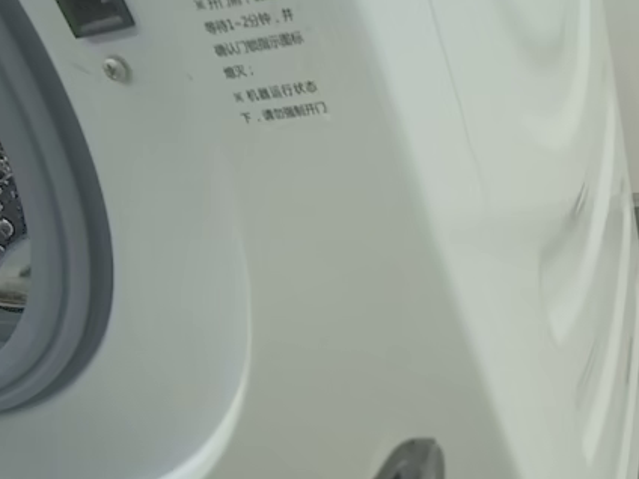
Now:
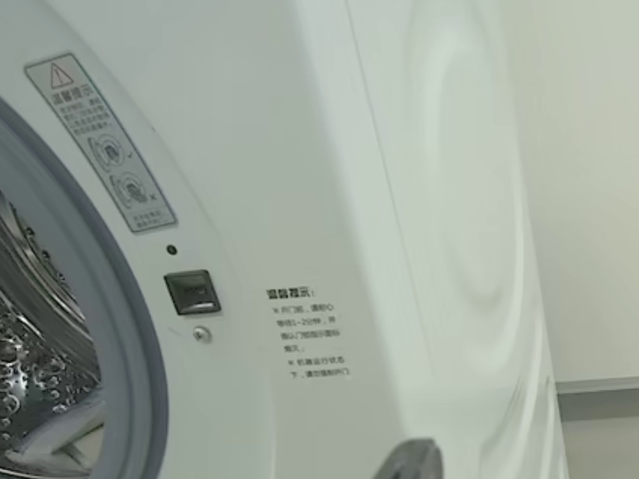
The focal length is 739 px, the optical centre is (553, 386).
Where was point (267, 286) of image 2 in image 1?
out of view
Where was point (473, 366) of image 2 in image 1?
[527, 134]
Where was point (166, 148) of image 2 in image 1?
out of view
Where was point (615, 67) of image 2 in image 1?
out of view
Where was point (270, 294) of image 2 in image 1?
out of view
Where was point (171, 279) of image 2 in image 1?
out of view
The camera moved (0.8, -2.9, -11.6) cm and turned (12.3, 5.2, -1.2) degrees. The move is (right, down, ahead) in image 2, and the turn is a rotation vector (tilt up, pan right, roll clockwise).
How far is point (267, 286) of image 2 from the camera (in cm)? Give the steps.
Same point in image 1: out of view, so can't triangulate
Depth ≈ 32.3 cm
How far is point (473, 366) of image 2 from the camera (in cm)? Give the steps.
Same point in image 1: (527, 134)
Lens distortion: small
Without the rotation = (527, 134) rotated by (-12.3, -5.2, 1.2) degrees = (466, 299)
Shift in y = 299 - 366 = -67 px
Pixels from centre = 299 - 386 = -87 px
Depth = (focal length × move down - pixels from centre × move ahead) / shift = (739 × (-2.9) - (-87) × (-11.6)) / (-67) = (-2143.1 - 1009.2) / (-67) = -3152.3 / (-67) = 47.0 cm
